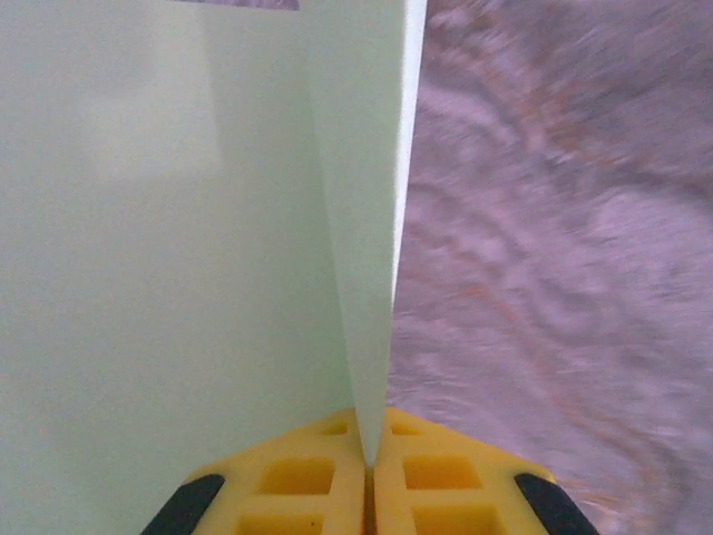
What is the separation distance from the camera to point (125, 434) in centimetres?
17.3

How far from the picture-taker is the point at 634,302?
180 mm

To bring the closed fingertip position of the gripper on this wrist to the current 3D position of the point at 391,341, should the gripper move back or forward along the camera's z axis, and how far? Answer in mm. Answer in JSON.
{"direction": "forward", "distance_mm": 82}

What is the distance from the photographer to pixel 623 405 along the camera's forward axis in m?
0.177

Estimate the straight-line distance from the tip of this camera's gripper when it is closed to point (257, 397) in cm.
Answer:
9.6

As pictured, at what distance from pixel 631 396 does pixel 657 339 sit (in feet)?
0.086

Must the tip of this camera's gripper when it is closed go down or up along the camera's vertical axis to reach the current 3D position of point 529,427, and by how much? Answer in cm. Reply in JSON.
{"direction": "down", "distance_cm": 2.9}

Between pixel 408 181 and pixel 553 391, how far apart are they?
10.4cm

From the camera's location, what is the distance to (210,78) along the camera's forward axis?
0.579ft

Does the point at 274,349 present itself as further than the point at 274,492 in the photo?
Yes

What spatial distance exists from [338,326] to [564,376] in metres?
0.094

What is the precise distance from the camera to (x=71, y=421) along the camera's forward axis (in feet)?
0.565

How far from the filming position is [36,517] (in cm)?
17.0

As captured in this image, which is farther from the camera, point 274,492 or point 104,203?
point 104,203

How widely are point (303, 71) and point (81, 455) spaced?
0.585 ft

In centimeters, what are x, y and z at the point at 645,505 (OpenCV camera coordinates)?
(11.5, 9.6, 17.5)

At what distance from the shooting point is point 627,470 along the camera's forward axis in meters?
0.176

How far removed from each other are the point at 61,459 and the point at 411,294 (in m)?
0.154

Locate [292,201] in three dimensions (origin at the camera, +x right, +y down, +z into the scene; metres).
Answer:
(-0.028, -0.027, 0.178)

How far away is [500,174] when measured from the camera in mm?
181

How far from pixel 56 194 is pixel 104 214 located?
20 millimetres

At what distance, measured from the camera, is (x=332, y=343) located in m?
0.178

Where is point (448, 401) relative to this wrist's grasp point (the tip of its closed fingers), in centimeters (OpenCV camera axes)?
(3.3, 1.9, 8.2)

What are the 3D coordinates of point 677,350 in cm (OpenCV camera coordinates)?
(13.1, 3.4, 17.9)
